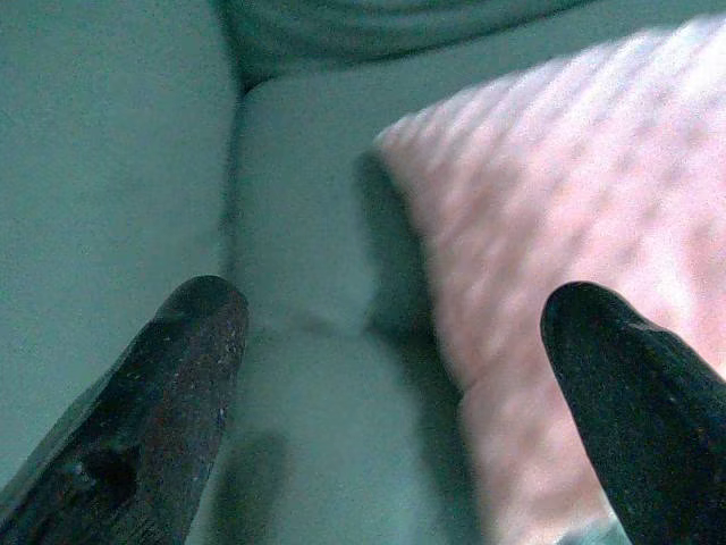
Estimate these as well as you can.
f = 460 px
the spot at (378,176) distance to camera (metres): 0.319
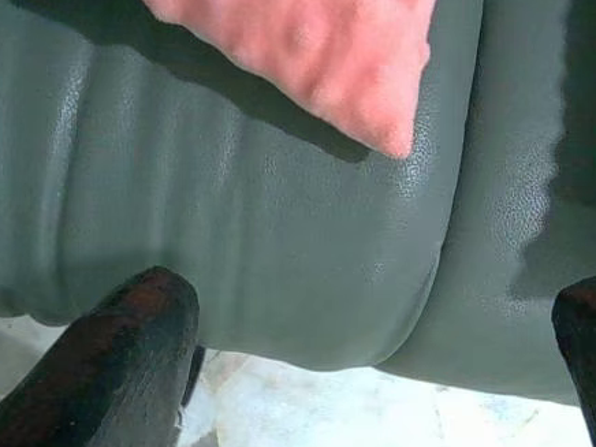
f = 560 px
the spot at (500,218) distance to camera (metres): 0.226
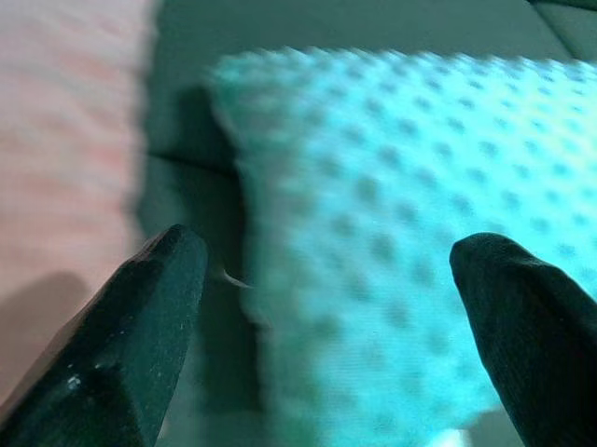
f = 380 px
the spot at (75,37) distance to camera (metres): 0.218
